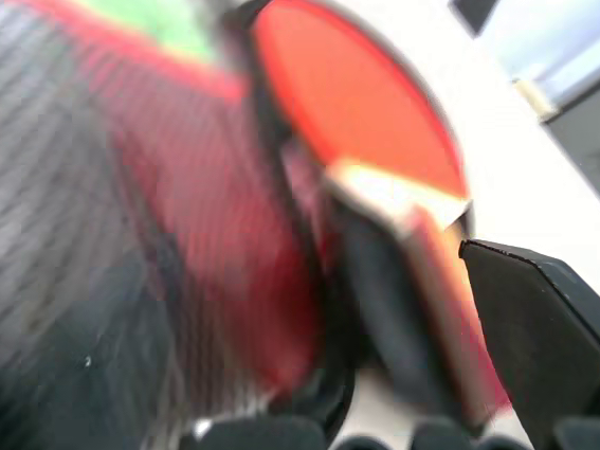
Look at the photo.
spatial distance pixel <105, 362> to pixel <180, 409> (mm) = 22
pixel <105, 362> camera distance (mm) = 95
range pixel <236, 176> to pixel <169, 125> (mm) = 29
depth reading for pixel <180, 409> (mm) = 103
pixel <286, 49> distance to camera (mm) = 214
